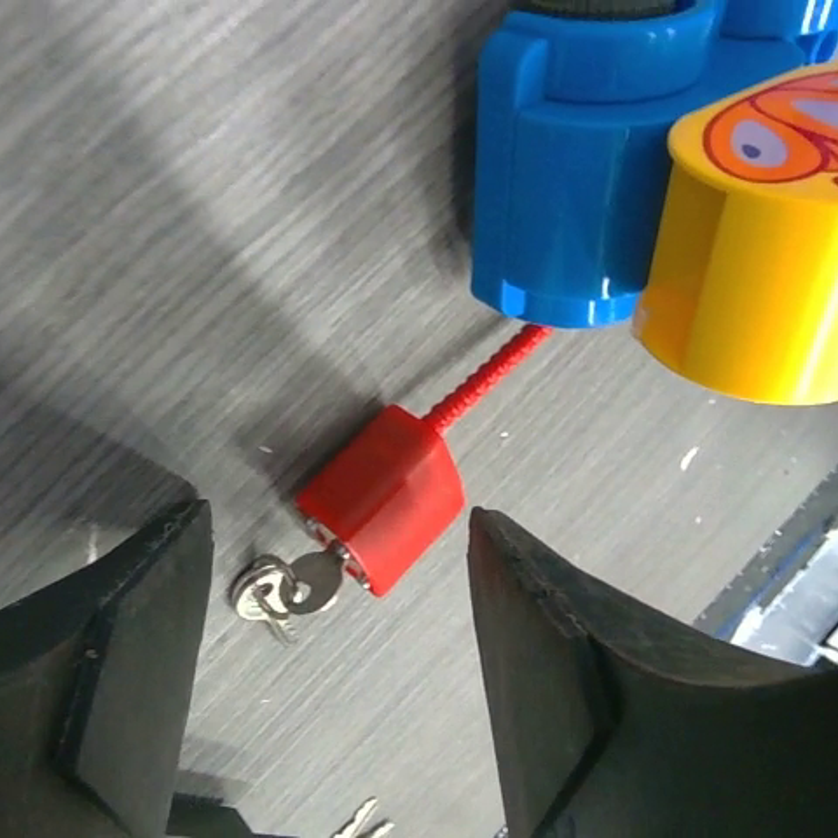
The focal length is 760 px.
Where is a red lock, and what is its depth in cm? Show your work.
Location: (383, 498)
Edge pixels: (342, 543), (444, 441)
Span in pixels = √((444 − 342)² + (543 − 441)²) = 144 px
Real span ≈ 3.0 cm
Distance = focal length × real span ÷ span in pixels = 760 × 3.0 ÷ 144 = 15.8 cm
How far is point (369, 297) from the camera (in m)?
0.15
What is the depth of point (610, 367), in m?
0.22
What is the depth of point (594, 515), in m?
0.27
